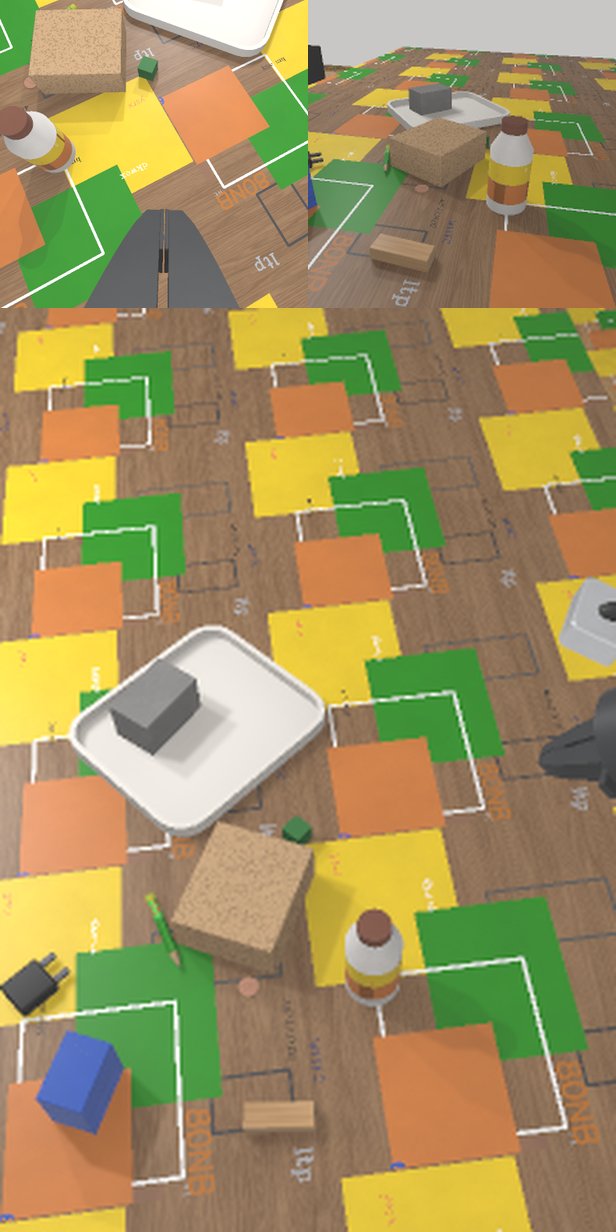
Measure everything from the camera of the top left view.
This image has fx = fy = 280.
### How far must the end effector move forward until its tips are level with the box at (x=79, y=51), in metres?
Approximately 0.267 m

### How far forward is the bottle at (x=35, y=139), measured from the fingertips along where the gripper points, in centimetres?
Approximately 14.0 cm

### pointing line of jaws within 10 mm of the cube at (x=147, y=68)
No

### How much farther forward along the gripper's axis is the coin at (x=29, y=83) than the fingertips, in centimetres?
Approximately 28.5 cm

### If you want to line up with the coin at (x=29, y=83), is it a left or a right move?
Left

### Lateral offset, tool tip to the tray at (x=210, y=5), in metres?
0.067 m right

